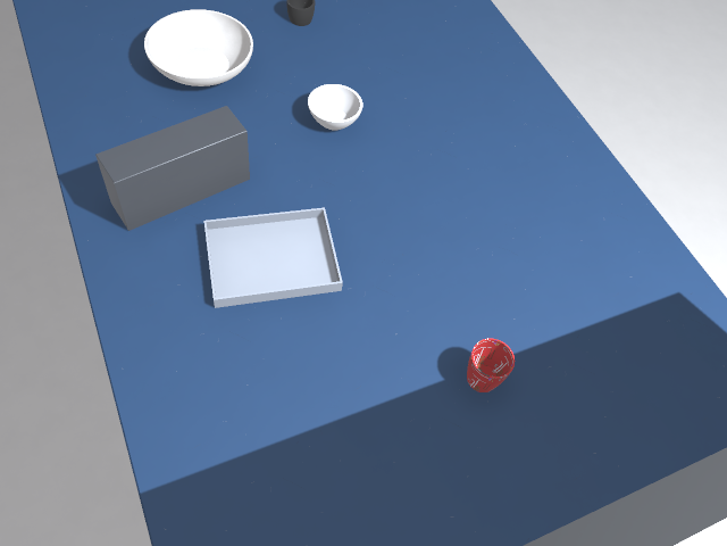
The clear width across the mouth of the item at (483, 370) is 5.1 centimeters.
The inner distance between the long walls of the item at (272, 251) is 12.5 centimeters.
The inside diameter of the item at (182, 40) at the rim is 16.4 centimeters.
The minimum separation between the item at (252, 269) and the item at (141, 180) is 5.0 centimeters.
